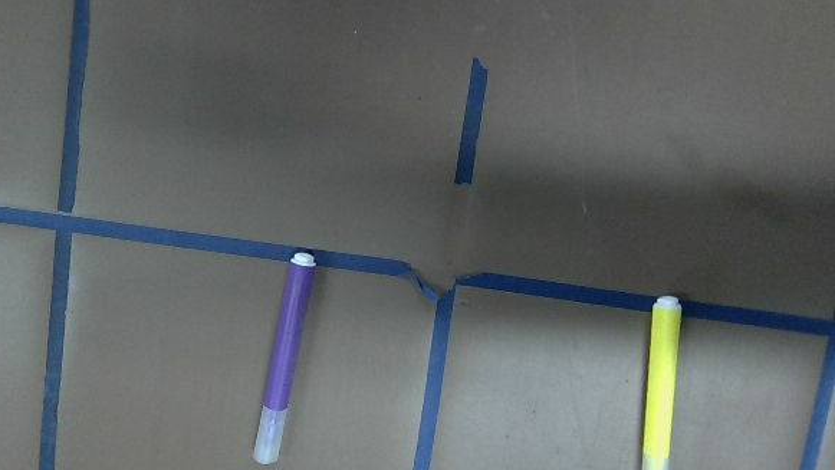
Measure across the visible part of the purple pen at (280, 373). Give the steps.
True size ≈ 13.6 cm
Edge pixels: (263, 464), (304, 253)
Size in the image = √((304 - 263)² + (464 - 253)²) = 215 px
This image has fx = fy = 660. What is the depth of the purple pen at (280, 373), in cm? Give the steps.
Distance = focal length · true size / size in the image = 660 · 13.6 / 215 = 41.7 cm
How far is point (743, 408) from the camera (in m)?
0.408
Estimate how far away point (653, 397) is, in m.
0.402
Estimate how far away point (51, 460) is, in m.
0.426
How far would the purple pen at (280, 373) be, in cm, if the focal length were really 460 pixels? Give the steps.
Distance = focal length · true size / size in the image = 460 · 13.6 / 215 = 29.1 cm
